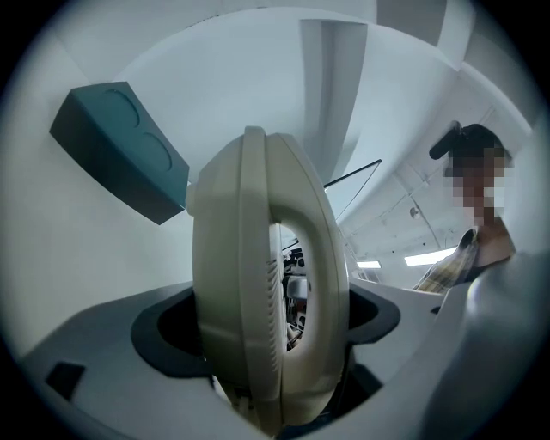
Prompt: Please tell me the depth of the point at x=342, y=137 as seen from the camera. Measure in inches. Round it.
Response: Roughly 23 inches from the viewpoint.

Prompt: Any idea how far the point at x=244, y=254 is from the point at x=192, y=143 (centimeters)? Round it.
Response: Around 59 centimeters.

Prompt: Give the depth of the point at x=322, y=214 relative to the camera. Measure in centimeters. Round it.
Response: I'd say 7 centimeters.

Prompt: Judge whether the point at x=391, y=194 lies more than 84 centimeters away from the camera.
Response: yes

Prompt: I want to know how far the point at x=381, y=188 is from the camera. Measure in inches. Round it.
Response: That's 84 inches.

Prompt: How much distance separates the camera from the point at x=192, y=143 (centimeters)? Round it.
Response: Roughly 44 centimeters from the viewpoint.

